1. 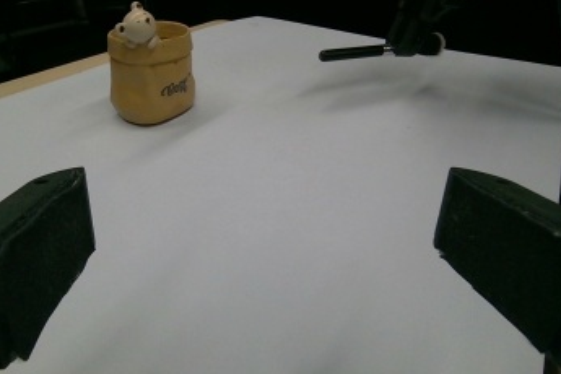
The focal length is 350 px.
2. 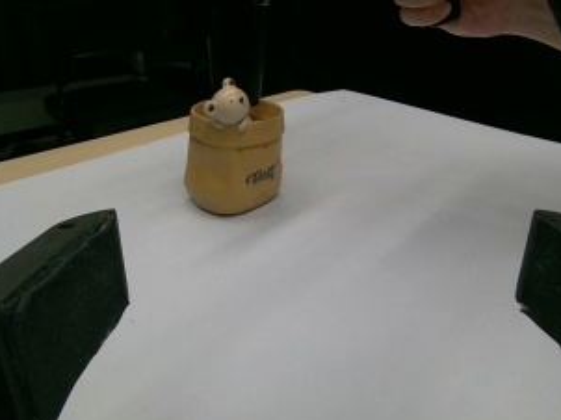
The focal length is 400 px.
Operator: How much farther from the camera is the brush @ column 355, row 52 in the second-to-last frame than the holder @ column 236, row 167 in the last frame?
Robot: 6.2 centimeters
